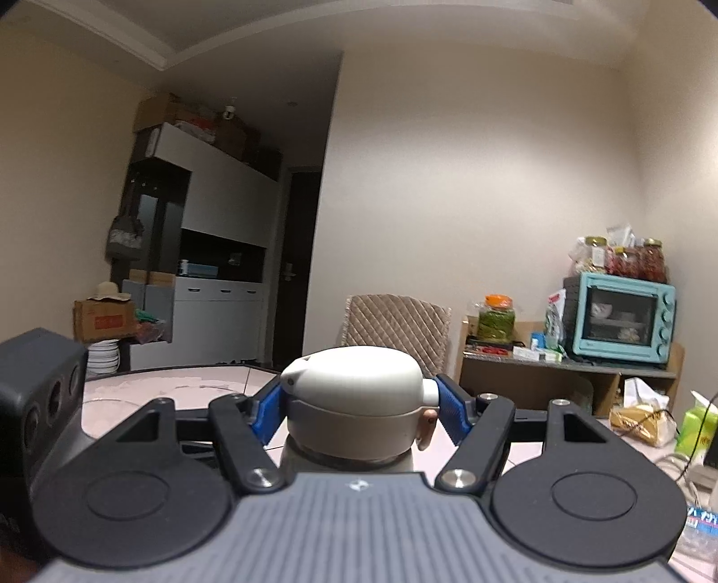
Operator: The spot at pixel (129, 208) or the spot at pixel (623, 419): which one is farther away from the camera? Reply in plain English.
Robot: The spot at pixel (129, 208) sits farther back.
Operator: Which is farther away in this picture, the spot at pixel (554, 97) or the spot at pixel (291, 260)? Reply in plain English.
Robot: the spot at pixel (291, 260)
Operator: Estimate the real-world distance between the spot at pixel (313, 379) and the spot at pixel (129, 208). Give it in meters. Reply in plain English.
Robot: 2.52 meters or so.
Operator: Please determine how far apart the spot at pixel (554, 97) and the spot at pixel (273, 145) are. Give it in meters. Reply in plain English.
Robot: I'd say 2.59 meters.
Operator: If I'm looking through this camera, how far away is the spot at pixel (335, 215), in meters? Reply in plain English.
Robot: Approximately 1.55 meters.
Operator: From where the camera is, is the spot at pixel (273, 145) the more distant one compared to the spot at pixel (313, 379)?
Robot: Yep
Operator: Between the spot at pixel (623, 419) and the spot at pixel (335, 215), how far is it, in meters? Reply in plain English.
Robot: It's about 1.40 meters.
